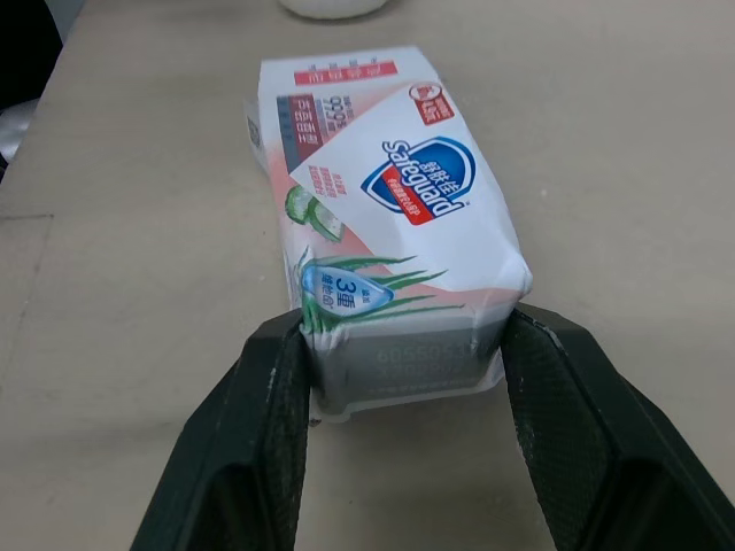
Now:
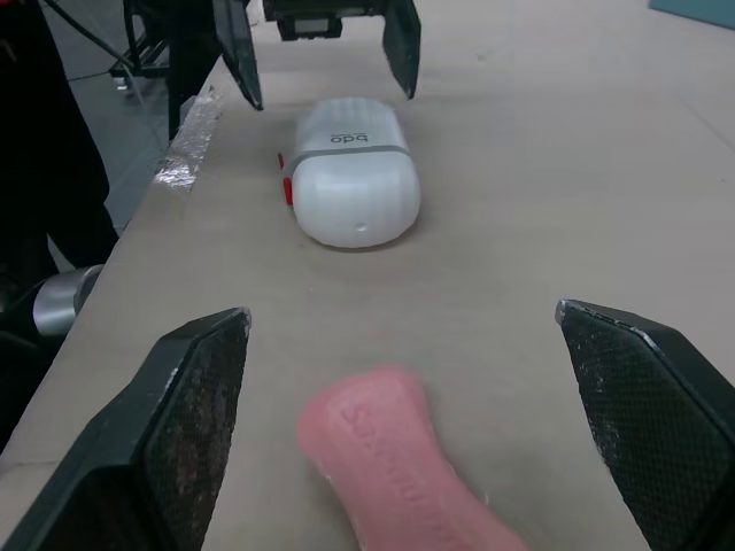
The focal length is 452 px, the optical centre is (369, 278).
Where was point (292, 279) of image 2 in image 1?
[278, 39]
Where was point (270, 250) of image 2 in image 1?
[252, 17]
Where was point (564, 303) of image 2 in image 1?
on the gripper
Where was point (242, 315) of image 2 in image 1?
on the gripper
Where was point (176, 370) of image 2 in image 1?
on the gripper
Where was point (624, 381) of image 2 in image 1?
on the gripper
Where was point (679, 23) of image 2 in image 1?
out of view
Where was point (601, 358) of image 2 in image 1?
on the gripper
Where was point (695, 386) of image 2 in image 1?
on the gripper
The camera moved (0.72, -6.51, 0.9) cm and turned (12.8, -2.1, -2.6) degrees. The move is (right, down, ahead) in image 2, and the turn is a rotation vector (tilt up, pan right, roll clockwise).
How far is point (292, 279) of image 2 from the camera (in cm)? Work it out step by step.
Match in image 1: (278, 39)
Lens distortion: small
Without the rotation = (278, 39) rotated by (-12.8, 2.1, 2.6) degrees = (310, 154)
Parallax in y = 154 - 279 = -125 px
Pixels from centre = 154 - 278 = -124 px
Depth = (focal length * move down - pixels from centre * move ahead) / parallax = (452 * (-6.51) - (-124) * 0.9) / (-125) = (-2942.52 - (-111.6)) / (-125) = -2830.92 / (-125) = 22.6 cm
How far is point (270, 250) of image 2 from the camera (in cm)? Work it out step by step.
Match in image 1: (252, 17)
Lens distortion: small
Without the rotation = (252, 17) rotated by (-12.8, 2.1, 2.6) degrees = (288, 135)
Parallax in y = 135 - 250 = -115 px
Pixels from centre = 135 - 278 = -143 px
Depth = (focal length * move down - pixels from centre * move ahead) / parallax = (452 * (-6.51) - (-143) * 0.9) / (-115) = (-2942.52 - (-128.7)) / (-115) = -2813.82 / (-115) = 24.5 cm
